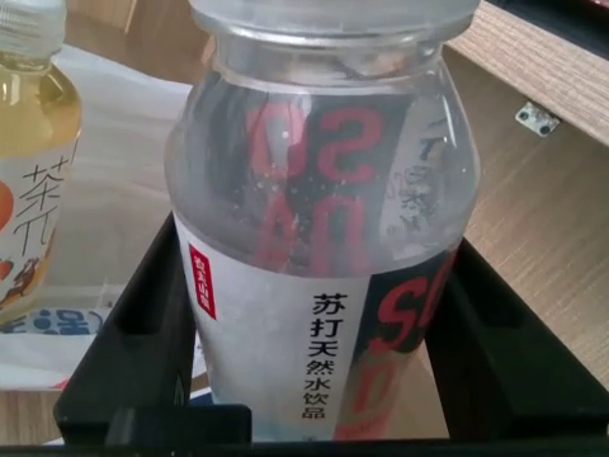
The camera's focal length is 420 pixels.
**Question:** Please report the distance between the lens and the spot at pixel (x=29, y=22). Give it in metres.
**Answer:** 0.151 metres.

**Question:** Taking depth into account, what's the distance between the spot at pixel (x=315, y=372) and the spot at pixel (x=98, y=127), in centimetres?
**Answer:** 24.2 centimetres.

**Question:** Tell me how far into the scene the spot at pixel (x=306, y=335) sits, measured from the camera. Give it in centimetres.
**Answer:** 7.8 centimetres.

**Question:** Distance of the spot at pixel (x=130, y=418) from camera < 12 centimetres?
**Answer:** Yes.

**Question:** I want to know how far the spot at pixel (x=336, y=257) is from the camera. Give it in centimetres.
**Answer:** 6.8 centimetres.

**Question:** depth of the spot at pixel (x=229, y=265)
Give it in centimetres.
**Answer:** 7.2 centimetres.

